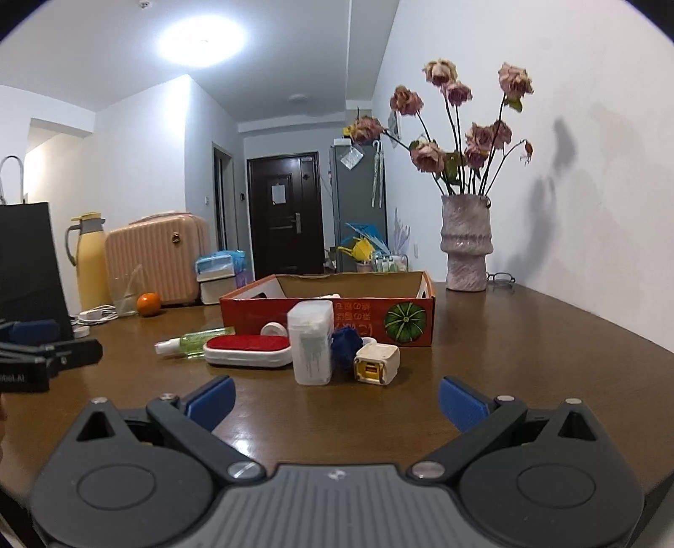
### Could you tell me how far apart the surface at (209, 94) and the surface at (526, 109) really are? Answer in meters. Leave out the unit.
3.75

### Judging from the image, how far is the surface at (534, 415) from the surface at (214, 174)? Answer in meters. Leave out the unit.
4.09

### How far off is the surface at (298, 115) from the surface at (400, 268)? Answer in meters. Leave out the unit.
3.50

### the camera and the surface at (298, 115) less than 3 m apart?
no

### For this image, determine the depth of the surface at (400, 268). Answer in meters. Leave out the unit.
2.23

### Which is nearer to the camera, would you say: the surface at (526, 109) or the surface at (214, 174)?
surface at (526, 109)

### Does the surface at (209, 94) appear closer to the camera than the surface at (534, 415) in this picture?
no

